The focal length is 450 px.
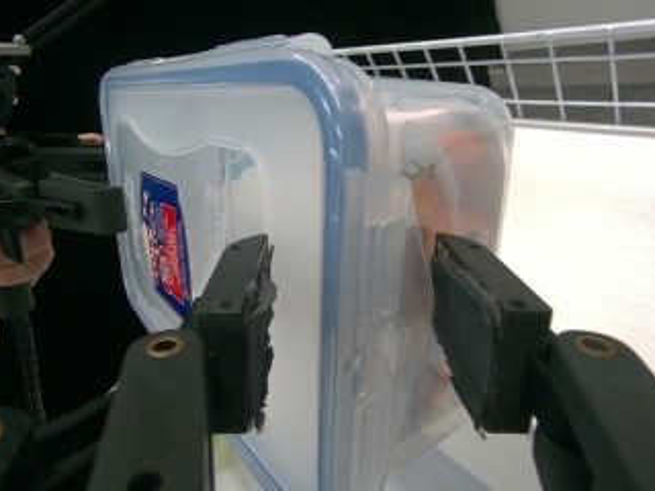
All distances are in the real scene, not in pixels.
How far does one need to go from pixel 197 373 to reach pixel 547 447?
0.179 ft

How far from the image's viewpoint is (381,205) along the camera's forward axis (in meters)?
0.089

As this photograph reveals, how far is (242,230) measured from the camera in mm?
144

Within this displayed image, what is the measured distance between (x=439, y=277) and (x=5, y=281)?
0.903ft

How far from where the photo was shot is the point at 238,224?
14.7cm

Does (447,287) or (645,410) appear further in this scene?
(447,287)

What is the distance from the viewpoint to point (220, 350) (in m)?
0.073

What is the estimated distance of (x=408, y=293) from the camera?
0.101 meters

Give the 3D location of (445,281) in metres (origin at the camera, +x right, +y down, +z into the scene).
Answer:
(0.025, 0.008, 0.096)

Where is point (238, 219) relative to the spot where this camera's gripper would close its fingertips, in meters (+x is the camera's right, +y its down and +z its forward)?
(-0.035, -0.015, 0.034)

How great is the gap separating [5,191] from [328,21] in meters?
1.297

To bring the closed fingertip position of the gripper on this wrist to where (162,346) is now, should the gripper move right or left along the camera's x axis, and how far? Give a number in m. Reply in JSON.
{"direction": "left", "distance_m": 0.031}

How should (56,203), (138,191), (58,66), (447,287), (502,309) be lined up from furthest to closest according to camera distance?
(58,66) > (138,191) > (56,203) > (447,287) > (502,309)

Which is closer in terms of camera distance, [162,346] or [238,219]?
[162,346]

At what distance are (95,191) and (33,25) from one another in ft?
3.370

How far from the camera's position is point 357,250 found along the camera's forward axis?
89 millimetres

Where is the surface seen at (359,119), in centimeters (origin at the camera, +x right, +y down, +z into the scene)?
(0.6, -2.4, 8.6)

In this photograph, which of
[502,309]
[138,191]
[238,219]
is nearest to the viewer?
[502,309]

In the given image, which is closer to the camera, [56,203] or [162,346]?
[162,346]

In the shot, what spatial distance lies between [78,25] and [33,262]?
93.8 centimetres

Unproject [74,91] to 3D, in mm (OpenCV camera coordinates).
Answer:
(-589, -360, 1012)

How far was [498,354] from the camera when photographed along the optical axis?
0.075 metres

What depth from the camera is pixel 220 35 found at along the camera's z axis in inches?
45.47

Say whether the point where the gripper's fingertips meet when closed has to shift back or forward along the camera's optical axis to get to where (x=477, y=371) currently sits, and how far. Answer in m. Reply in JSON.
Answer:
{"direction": "back", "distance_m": 0.032}

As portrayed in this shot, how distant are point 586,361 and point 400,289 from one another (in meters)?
0.039

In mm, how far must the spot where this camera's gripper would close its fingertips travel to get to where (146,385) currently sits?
63

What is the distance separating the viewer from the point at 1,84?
0.253m
